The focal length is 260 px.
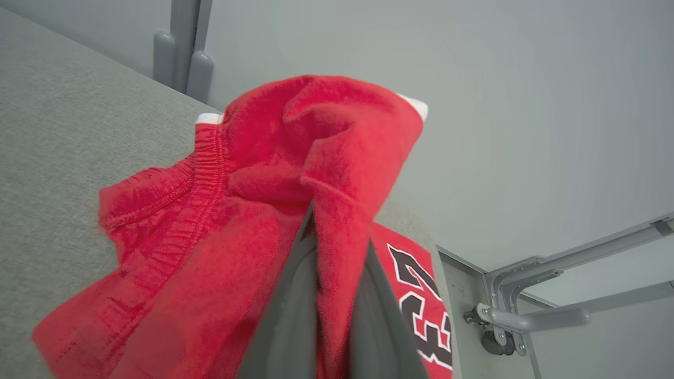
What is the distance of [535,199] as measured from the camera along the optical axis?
0.657m

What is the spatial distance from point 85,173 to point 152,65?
0.457 m

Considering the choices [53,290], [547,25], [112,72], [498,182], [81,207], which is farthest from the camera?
[498,182]

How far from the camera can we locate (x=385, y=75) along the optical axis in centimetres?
46.5

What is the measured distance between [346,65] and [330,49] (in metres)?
0.039

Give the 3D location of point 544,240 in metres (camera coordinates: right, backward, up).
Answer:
(0.616, -0.744, -0.161)

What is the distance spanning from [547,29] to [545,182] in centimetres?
37.7

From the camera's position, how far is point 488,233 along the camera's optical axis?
0.775 metres

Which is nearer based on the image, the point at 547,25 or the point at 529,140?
the point at 547,25

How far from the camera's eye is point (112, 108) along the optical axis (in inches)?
7.53

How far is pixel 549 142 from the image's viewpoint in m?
0.528

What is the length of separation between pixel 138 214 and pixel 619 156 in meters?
0.821

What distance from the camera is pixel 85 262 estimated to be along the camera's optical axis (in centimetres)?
13.2

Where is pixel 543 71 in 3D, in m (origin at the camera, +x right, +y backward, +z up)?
(0.351, -0.425, 0.196)

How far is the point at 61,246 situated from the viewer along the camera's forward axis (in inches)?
5.12

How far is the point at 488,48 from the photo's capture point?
0.411 m

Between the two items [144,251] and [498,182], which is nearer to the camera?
[144,251]
